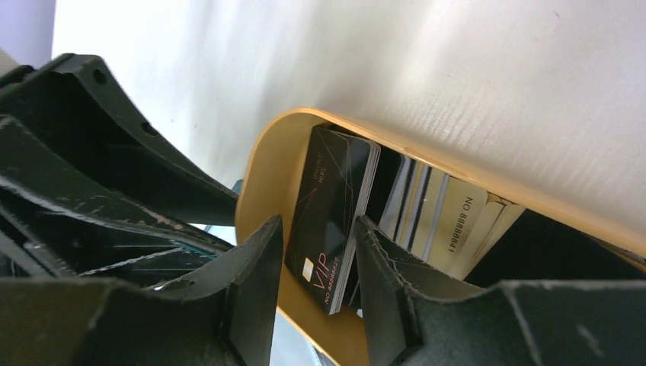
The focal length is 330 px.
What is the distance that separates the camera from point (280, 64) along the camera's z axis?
8.58 inches

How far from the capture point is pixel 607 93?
0.12 metres

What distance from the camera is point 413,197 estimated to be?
0.14 metres

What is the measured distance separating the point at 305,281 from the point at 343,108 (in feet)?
0.32

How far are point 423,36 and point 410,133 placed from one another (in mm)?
47

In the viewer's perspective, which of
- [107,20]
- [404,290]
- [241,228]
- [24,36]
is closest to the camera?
[404,290]

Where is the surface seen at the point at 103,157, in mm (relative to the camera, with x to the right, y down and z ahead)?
(-115, -14, 173)

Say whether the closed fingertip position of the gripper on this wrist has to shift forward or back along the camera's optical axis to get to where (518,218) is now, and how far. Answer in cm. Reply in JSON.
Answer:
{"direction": "back", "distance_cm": 2.9}

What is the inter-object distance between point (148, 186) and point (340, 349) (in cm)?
13.4

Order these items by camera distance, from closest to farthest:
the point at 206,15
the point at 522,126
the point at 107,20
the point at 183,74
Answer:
1. the point at 522,126
2. the point at 206,15
3. the point at 183,74
4. the point at 107,20

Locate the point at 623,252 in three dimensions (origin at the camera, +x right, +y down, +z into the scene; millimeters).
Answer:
(98, 22, 105)

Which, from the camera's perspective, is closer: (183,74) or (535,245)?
(535,245)

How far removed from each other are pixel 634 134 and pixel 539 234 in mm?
47

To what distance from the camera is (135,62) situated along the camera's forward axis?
35.4cm

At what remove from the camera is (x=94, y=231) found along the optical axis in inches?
6.22

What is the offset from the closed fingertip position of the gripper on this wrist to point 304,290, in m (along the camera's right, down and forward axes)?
(-0.008, 0.041, 0.029)

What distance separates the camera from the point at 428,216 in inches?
5.52

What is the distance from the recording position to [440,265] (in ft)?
0.46

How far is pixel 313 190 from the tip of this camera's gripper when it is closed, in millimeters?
26

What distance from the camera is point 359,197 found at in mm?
147

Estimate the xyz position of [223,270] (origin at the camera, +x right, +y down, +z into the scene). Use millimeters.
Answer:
(-25, 22, 85)

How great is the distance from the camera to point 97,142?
0.551ft

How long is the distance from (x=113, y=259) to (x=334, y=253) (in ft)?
0.36

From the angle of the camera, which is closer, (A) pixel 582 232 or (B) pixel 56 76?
(A) pixel 582 232

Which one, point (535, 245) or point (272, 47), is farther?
point (272, 47)

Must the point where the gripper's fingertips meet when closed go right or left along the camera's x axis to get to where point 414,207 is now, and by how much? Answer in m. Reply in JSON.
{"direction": "right", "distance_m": 0.042}

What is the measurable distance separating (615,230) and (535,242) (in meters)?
0.02
